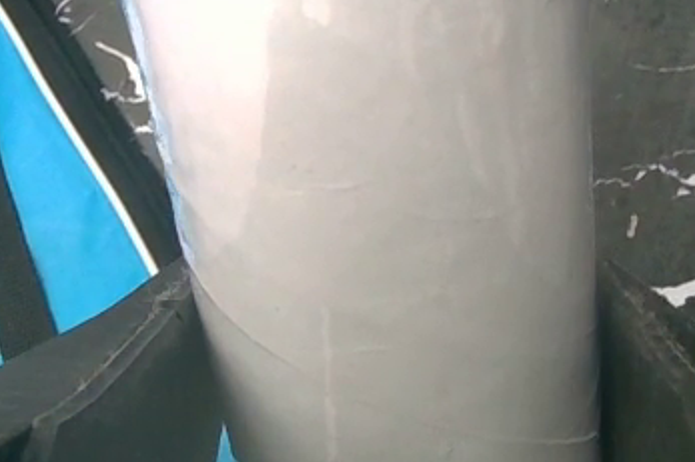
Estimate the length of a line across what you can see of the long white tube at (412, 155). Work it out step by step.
Real size: about 5.0 cm
Edge pixels: (166, 168), (586, 146)
Size in pixels = sqrt((586 - 166)^2 + (168 - 146)^2) = 421 px
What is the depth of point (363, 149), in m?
0.092
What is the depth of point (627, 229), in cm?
27.3
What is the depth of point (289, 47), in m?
0.089
